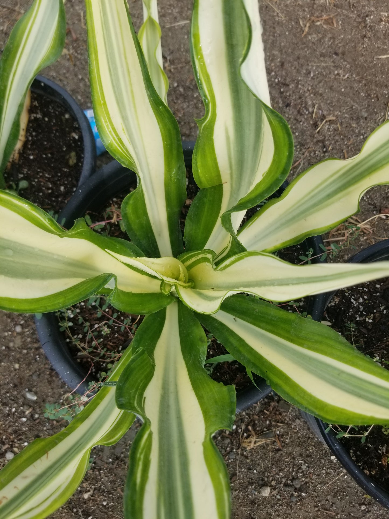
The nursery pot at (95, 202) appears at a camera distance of 54.3 cm.
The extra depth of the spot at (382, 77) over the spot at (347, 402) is 32.6 cm.
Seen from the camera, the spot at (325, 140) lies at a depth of 67.0 cm.
